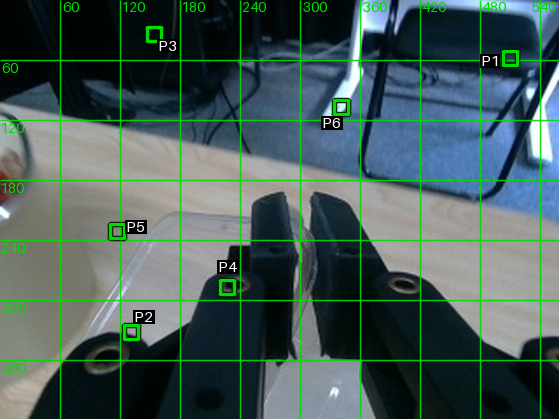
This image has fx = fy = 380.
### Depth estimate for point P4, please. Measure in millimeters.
72 mm

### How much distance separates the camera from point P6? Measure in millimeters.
1609 mm

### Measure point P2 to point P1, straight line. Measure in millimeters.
1120 mm

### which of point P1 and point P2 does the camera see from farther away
point P1

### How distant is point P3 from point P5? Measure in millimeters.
1292 mm

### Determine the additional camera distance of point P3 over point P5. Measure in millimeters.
1051 mm

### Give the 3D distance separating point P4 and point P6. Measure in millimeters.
1622 mm

